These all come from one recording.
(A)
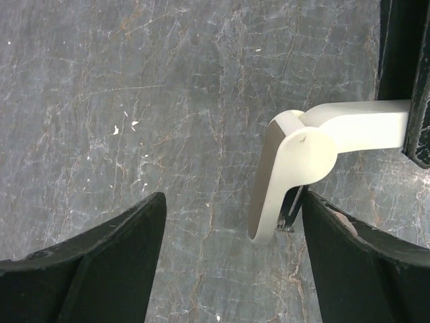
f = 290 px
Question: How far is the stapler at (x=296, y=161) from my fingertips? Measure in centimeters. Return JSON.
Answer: {"value_cm": 4.5}

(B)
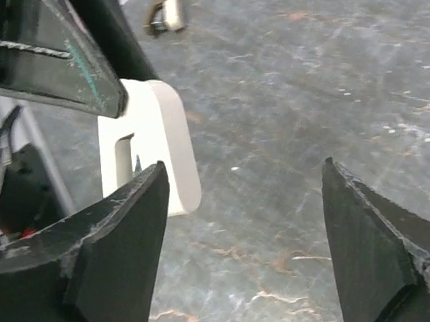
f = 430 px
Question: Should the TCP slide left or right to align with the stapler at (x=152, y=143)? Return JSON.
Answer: {"value": "left"}

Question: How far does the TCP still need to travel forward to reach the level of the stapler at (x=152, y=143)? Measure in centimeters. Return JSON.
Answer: {"value_cm": 3.2}

